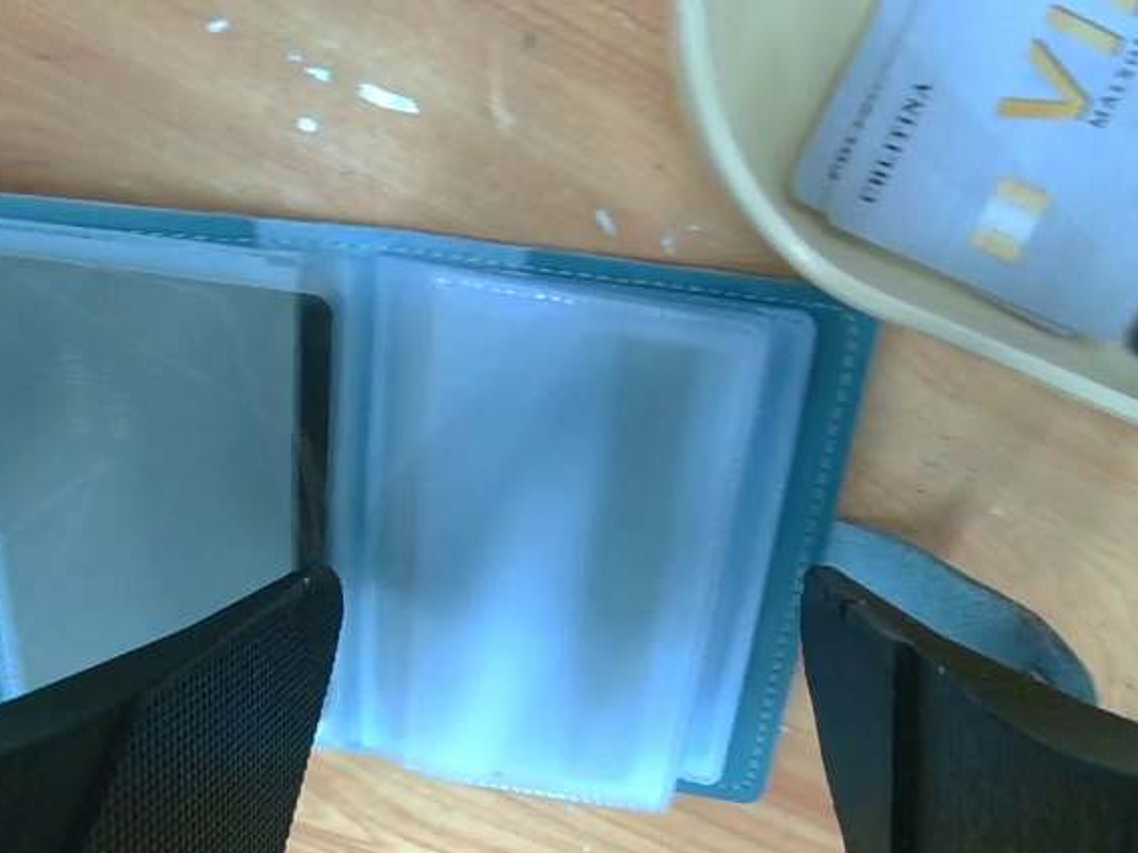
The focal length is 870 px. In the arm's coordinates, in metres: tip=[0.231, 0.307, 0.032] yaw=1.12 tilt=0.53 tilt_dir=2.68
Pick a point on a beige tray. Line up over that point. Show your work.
Beige tray: pixel (763, 51)
Going straight down, the gripper lands at: (569, 589)
Offset right in the picture ≈ 0.030 m
Offset up in the picture ≈ 0.085 m
Picture right, in the arm's axes = (cos(yaw), sin(yaw)) = (cos(1.12), sin(1.12)) = (0.436, 0.900)
Picture up, in the arm's axes = (-sin(yaw), cos(yaw)) = (-0.900, 0.436)
Move = offset right × picture right + offset up × picture up = 0.030 × (0.436, 0.900) + 0.085 × (-0.900, 0.436) = (-0.063, 0.064) m
Goal = tip + move = (0.231, 0.307) + (-0.063, 0.064) = (0.168, 0.371) m
Length of the move = √((-0.063)² + 0.064²) = 0.090 m
Already lined up (within 0.02 m)? 0.090 ≥ 0.02, so no
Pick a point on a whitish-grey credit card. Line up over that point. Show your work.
Whitish-grey credit card: pixel (1070, 115)
Going straight down, the gripper lands at: (569, 589)
Offset right in the picture ≈ 0.076 m
Offset up in the picture ≈ 0.076 m
Picture right, in the arm's axes = (cos(yaw), sin(yaw)) = (cos(1.12), sin(1.12)) = (0.436, 0.900)
Picture up, in the arm's axes = (-sin(yaw), cos(yaw)) = (-0.900, 0.436)
Move = offset right × picture right + offset up × picture up = 0.076 × (0.436, 0.900) + 0.076 × (-0.900, 0.436) = (-0.035, 0.102) m
Goal = tip + move = (0.231, 0.307) + (-0.035, 0.102) = (0.196, 0.409) m
Length of the move = √((-0.035)² + 0.102²) = 0.108 m
Already lined up (within 0.02 m)? 0.108 ≥ 0.02, so no
